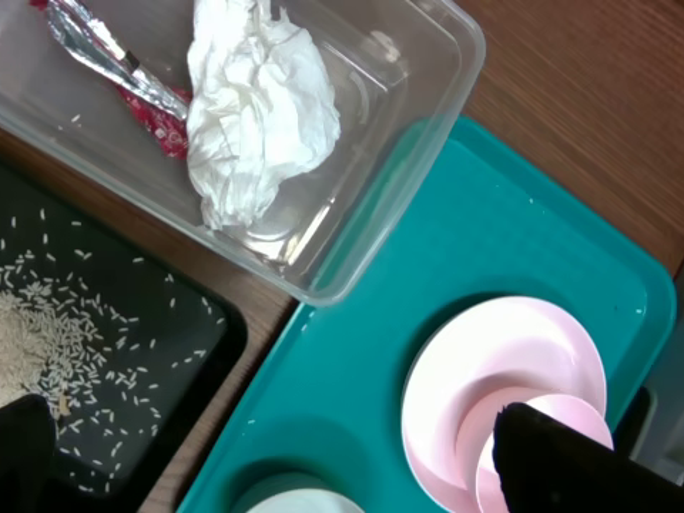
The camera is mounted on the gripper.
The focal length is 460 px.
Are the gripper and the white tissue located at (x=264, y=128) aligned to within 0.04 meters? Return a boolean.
true
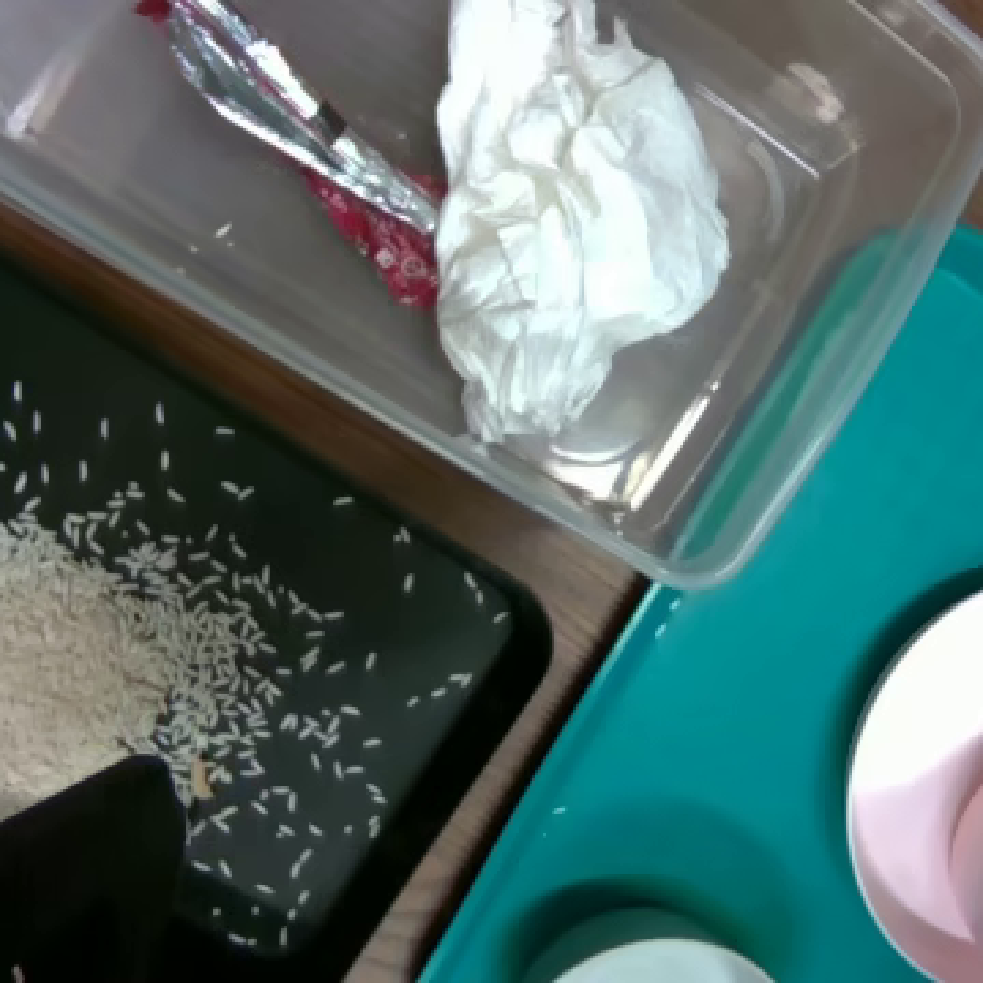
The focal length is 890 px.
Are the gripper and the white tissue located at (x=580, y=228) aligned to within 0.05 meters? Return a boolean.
true
